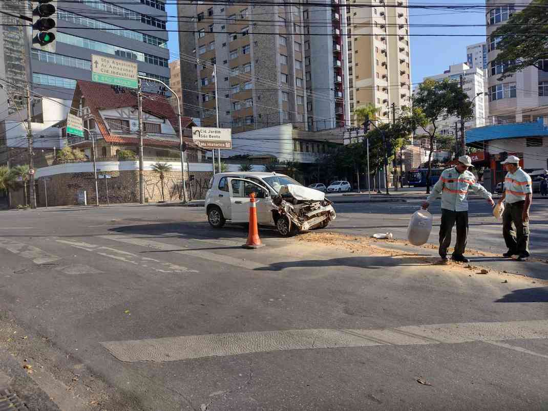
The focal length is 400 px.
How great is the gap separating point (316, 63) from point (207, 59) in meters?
19.7

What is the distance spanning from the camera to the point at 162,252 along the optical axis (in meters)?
8.59

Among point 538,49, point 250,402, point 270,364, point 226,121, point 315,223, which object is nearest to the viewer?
point 250,402

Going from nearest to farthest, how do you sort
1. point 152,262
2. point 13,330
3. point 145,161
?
point 13,330 → point 152,262 → point 145,161

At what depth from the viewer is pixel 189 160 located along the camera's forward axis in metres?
44.8

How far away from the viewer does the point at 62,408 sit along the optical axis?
2.85 metres

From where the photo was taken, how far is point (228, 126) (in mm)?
67938

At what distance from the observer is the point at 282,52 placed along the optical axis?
61.6m

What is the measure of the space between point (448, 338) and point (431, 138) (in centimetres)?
3629

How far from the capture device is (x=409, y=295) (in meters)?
5.21

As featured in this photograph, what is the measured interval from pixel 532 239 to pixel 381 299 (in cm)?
636

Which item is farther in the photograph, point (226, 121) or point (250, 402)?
point (226, 121)

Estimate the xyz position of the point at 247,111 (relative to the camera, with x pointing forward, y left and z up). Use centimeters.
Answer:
(6400, 425, 1509)

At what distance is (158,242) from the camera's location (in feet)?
32.6

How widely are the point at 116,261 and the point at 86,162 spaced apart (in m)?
33.8

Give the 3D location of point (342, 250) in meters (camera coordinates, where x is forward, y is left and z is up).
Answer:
(8.38, -1.45, -0.94)

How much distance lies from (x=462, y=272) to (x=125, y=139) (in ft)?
133

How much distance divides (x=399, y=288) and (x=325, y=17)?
228ft

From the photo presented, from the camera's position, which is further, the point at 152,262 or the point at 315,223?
the point at 315,223

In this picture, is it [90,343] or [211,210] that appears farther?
[211,210]

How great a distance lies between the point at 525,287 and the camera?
549cm

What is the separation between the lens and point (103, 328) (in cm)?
434

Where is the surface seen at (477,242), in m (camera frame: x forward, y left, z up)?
(9.17, -4.68, -0.86)
